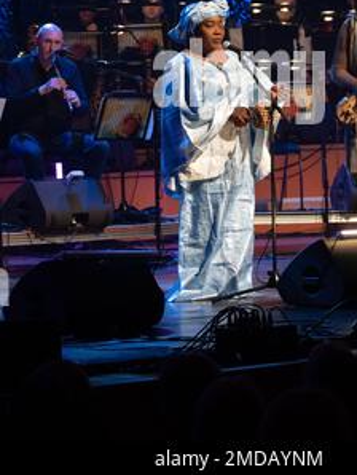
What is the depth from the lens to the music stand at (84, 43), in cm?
2446.9
